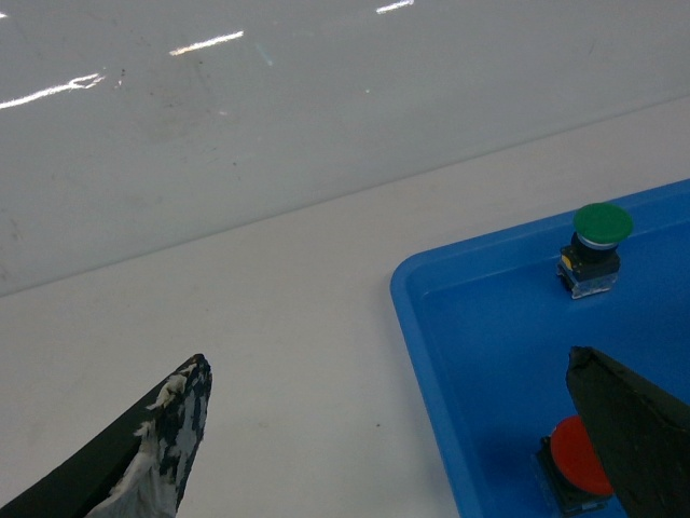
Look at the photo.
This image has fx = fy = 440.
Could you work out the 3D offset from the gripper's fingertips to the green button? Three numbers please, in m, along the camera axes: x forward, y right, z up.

(0.208, 0.168, 0.057)

